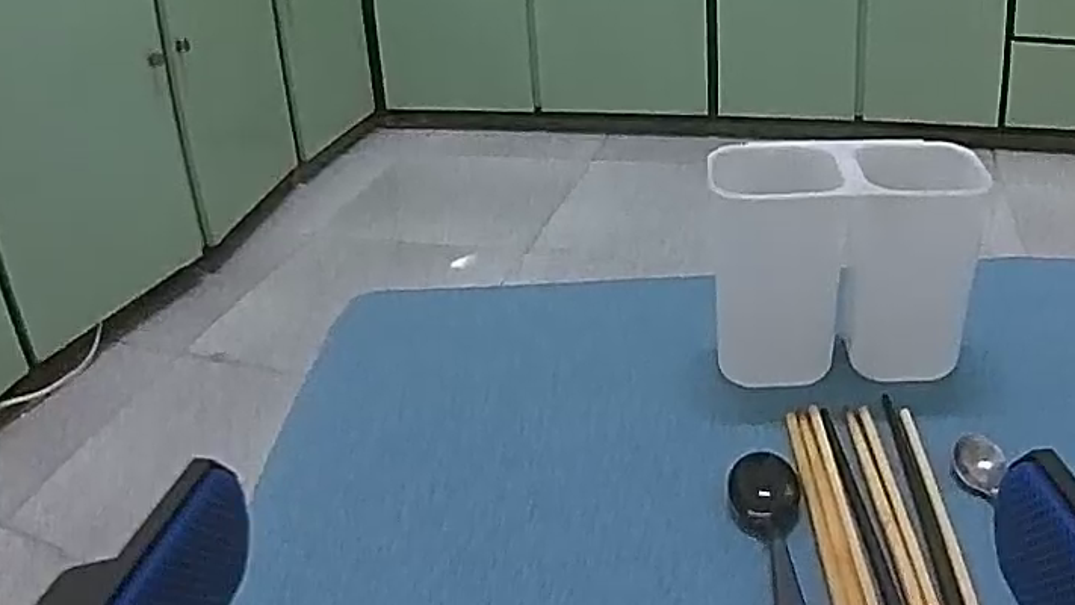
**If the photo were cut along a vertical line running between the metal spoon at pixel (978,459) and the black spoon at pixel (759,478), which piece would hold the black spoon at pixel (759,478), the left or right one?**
Left.

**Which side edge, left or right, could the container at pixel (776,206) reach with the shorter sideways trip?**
Right.

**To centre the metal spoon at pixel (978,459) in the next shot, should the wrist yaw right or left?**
Right.

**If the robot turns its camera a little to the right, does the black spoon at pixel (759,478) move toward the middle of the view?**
Yes.

